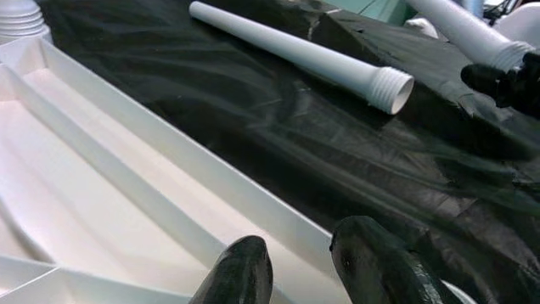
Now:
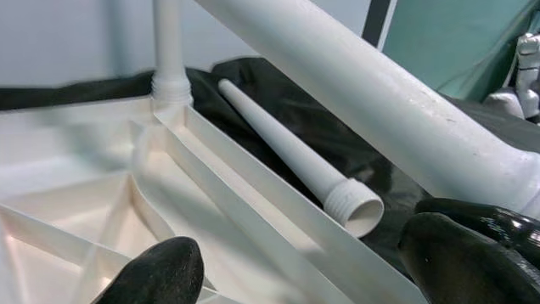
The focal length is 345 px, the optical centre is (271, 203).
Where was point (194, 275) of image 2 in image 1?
on the gripper
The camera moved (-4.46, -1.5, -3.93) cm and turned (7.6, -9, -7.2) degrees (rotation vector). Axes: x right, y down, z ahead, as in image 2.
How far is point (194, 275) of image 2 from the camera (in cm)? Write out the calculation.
In image 1: it moves with the camera, so can't triangulate
Depth by eye ~ 9.5 cm
